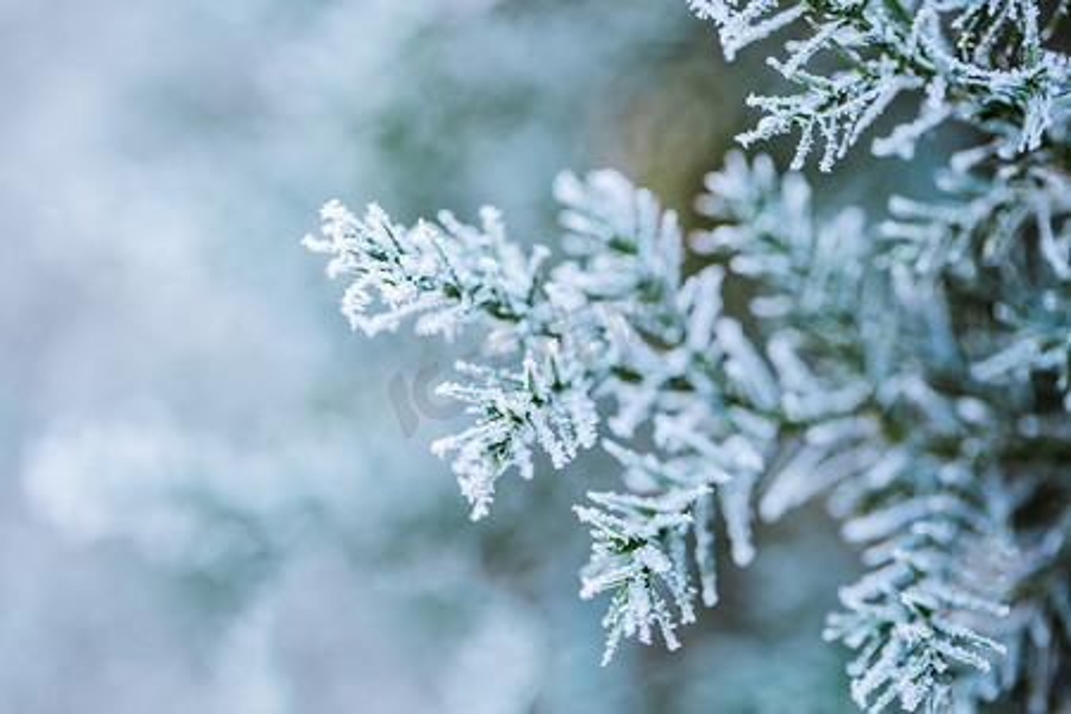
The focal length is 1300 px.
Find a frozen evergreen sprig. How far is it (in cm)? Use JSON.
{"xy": [641, 562], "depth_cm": 37.8}
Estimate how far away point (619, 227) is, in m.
0.477
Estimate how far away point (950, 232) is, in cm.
48.2
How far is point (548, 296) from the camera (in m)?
0.432
